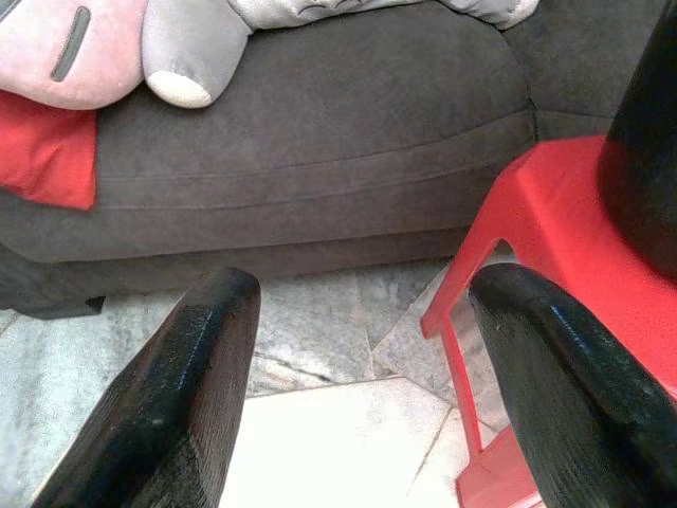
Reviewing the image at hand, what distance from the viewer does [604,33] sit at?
513 mm

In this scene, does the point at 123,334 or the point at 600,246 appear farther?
the point at 123,334

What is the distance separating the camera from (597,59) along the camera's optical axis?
50.4 cm

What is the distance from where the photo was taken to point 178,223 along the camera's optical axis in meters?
0.540

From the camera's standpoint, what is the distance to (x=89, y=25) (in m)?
0.401

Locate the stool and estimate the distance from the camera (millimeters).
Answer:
(550, 223), 361 millimeters

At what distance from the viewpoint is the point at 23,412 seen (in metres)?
0.761

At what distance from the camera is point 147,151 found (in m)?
0.487

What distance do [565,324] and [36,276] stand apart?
2.718ft

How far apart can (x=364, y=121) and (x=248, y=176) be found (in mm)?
147

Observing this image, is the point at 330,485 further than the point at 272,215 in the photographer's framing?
Yes

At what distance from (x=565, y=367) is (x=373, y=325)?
2.469 ft

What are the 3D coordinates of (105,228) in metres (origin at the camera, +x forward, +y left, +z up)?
(0.543, 0.300, 0.033)

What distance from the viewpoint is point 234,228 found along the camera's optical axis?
0.551 metres

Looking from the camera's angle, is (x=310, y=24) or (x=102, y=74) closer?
(x=102, y=74)

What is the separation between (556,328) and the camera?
0.233 feet

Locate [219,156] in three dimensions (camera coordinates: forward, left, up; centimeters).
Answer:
(48.6, 13.8, 11.1)

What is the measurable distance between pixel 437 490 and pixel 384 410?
0.140m
